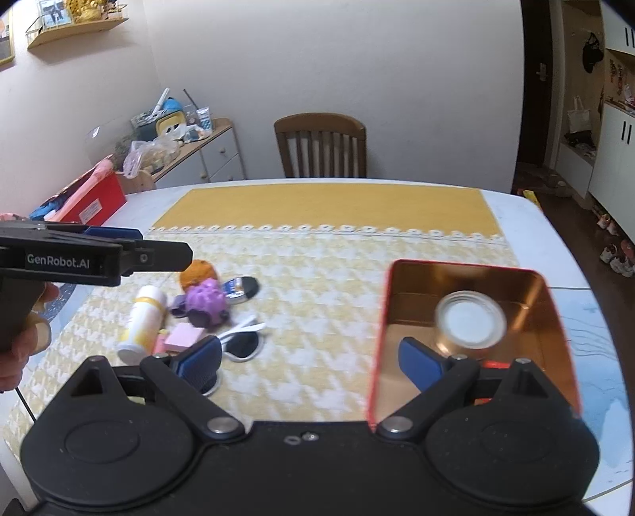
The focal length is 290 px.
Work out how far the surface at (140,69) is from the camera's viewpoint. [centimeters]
93.7 cm

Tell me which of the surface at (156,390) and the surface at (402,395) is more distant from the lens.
the surface at (402,395)

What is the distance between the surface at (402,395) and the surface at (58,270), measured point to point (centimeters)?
27.6 cm

